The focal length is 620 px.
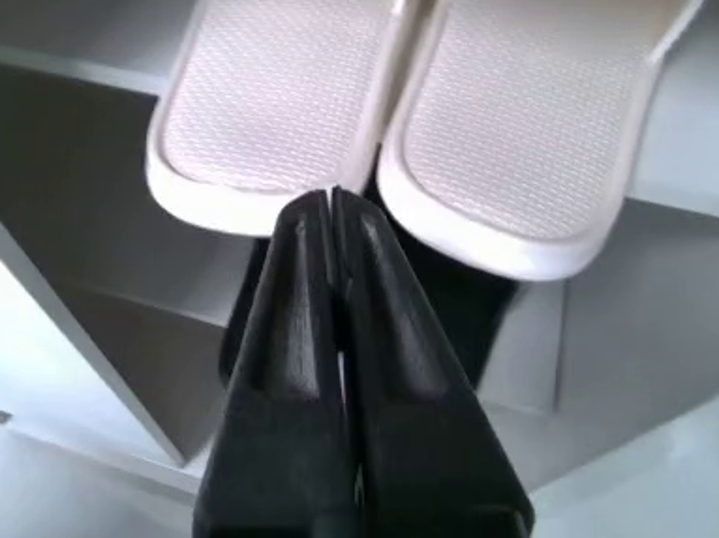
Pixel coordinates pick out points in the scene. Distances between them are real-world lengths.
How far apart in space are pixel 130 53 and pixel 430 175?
0.410 feet

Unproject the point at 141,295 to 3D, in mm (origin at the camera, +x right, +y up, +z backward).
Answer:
(-163, -19, -444)

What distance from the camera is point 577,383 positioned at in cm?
38.3

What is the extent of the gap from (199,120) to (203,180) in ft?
0.077

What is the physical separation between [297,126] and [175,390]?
1.627 ft

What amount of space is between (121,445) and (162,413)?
0.050 meters

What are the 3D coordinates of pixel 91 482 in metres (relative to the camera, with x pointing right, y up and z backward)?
(-0.341, -0.272, -0.757)

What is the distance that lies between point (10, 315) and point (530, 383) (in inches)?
13.03

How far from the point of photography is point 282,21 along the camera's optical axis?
0.737 ft

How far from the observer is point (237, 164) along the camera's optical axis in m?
0.196

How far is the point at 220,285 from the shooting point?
445 mm

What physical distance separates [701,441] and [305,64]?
19.0 cm

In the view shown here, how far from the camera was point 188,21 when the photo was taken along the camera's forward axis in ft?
0.752

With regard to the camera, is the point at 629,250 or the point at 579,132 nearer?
the point at 579,132

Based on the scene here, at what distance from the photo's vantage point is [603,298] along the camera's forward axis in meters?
0.369

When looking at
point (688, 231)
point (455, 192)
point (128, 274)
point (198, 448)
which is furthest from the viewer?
point (198, 448)

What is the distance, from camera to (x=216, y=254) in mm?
456

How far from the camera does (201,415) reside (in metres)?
0.648

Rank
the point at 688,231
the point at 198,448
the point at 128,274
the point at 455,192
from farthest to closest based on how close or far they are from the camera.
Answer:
the point at 198,448 → the point at 128,274 → the point at 688,231 → the point at 455,192

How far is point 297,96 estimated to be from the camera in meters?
0.209

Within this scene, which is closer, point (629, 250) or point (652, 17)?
point (652, 17)

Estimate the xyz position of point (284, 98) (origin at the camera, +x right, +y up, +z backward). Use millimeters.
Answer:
(-26, 59, -208)
